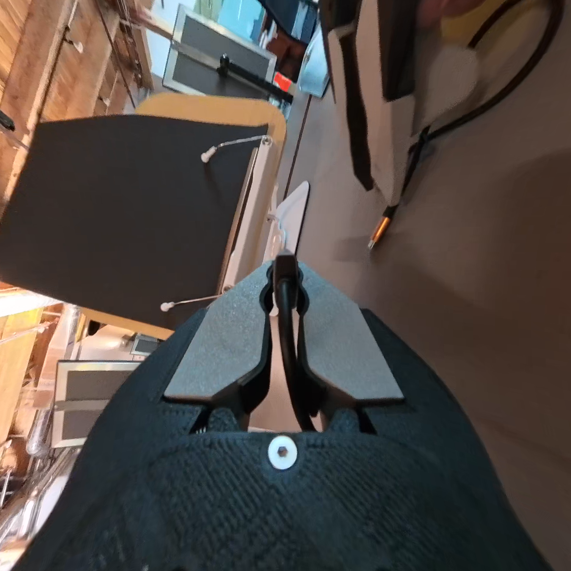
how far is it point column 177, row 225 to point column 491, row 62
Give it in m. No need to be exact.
0.32

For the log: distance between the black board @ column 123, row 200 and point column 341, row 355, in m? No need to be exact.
0.39

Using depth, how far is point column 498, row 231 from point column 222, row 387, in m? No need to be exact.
0.15

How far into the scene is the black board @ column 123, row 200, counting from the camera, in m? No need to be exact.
0.34

